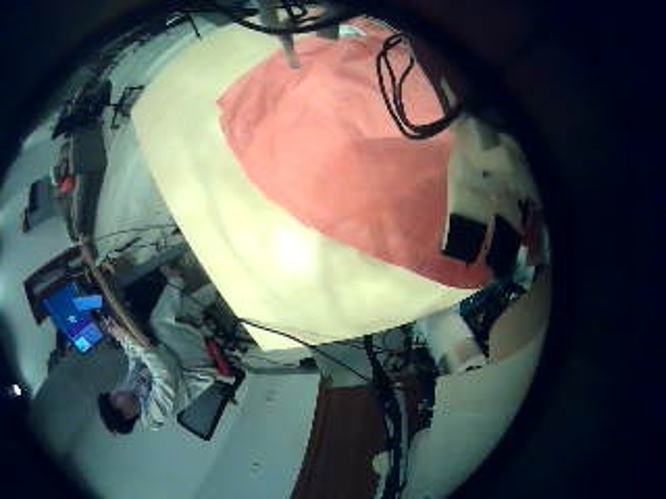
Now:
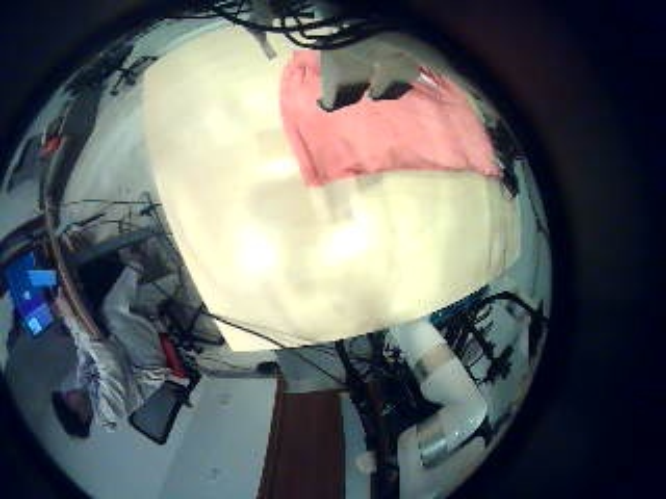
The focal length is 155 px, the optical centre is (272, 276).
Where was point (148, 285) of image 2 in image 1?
[191, 295]
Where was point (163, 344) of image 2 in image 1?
[209, 347]
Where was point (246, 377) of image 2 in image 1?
[290, 373]
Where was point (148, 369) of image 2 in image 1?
[197, 370]
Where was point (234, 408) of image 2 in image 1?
[278, 404]
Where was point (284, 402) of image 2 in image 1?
[327, 396]
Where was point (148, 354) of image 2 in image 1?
[196, 357]
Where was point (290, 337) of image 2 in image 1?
[317, 337]
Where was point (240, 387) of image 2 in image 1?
[284, 383]
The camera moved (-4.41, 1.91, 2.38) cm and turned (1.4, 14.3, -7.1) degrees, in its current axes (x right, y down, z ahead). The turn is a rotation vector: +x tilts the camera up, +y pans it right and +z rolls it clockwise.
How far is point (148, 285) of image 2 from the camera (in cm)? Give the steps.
Match in image 1: (191, 295)
Lens distortion: too large to triangulate
Depth ≈ 80.6 cm
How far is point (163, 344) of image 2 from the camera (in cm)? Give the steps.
Match in image 1: (209, 347)
Lens distortion: too large to triangulate
Depth ≈ 80.1 cm
